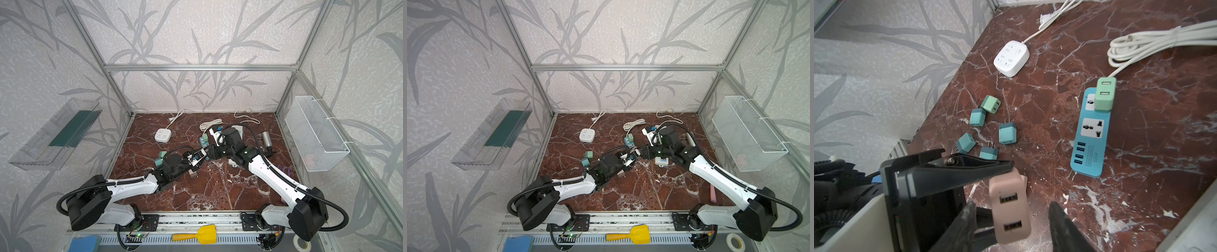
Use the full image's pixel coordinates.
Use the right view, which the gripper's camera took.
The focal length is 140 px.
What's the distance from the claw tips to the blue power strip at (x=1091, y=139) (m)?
0.221 meters
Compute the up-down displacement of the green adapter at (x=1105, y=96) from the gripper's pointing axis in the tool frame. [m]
up: 0.026 meters
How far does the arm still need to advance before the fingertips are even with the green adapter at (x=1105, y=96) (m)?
0.160 meters
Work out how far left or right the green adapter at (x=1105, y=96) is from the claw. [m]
right: 0.155 meters
